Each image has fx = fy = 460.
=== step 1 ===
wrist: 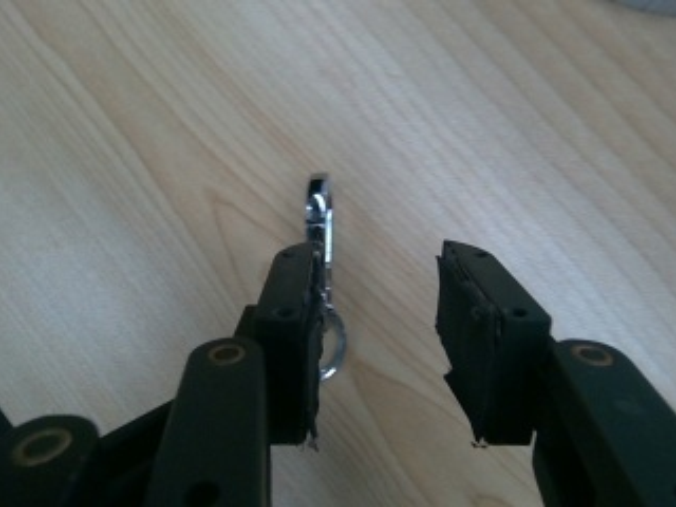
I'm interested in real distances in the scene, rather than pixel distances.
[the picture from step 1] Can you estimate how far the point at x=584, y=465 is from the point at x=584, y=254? 10.8 centimetres
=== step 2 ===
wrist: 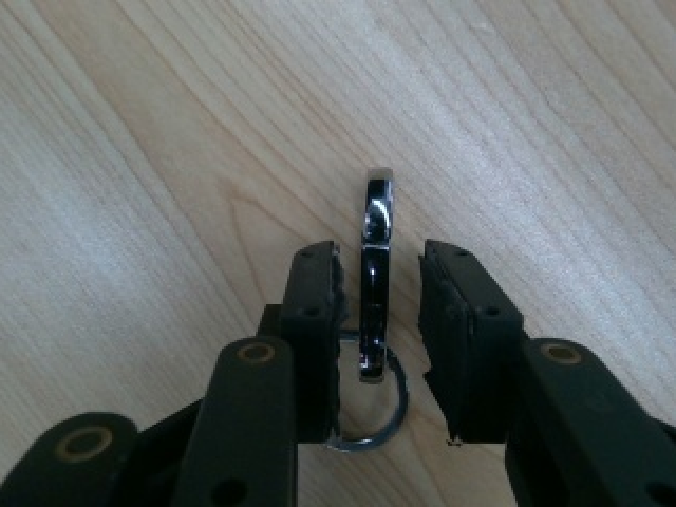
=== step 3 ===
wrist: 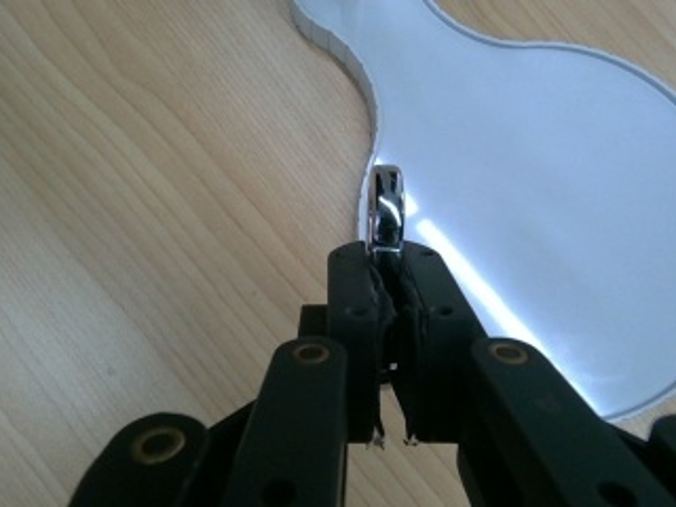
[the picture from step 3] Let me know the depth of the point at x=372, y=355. 7.9 centimetres
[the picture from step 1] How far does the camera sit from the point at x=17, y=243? 15.8 centimetres
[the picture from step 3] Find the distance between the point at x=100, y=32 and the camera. 22.0 centimetres
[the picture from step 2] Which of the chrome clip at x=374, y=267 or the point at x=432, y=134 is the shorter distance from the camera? The chrome clip at x=374, y=267
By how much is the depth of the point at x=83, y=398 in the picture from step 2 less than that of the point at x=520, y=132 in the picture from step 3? 8.4 centimetres
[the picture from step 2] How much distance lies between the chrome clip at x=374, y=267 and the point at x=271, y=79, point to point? 5.9 centimetres
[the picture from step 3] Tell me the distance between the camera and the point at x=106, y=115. 21.5 centimetres
